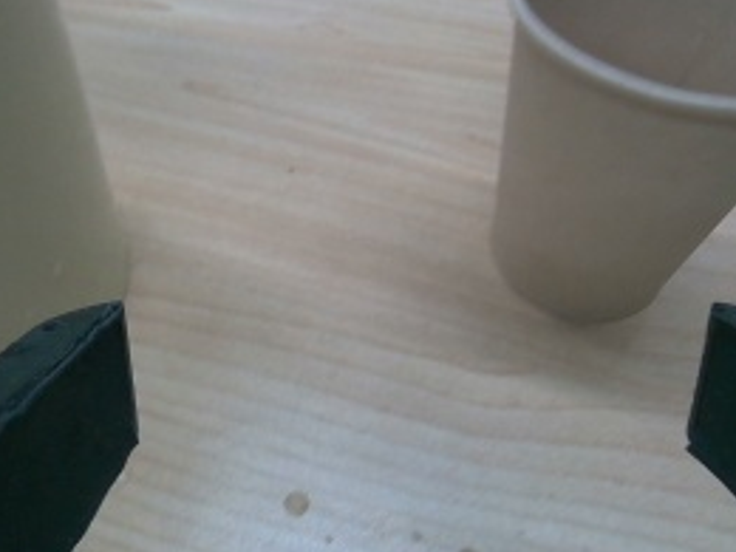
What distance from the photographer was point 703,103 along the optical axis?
0.367 feet

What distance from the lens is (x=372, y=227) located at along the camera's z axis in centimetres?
20.2

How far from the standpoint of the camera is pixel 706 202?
13.7 cm

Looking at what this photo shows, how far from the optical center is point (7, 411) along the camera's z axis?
0.194ft

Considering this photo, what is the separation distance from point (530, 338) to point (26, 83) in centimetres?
14.0

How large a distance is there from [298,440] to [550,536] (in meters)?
0.06

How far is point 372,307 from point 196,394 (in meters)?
0.06

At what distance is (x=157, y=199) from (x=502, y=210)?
115 millimetres

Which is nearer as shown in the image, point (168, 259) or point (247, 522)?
point (247, 522)

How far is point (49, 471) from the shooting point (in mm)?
65

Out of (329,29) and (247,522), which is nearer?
(247,522)

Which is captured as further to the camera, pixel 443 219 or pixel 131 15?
pixel 131 15

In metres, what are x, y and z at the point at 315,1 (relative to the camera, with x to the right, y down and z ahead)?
(-0.025, -0.131, 0.294)

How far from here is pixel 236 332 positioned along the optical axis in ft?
0.58

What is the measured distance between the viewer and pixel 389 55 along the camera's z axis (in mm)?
266

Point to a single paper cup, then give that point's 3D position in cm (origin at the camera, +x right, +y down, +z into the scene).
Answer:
(666,128), at (5.7, -2.8, 11.9)

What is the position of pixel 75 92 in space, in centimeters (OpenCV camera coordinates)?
(-7.1, -4.5, 14.9)

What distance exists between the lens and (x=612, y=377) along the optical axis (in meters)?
0.17
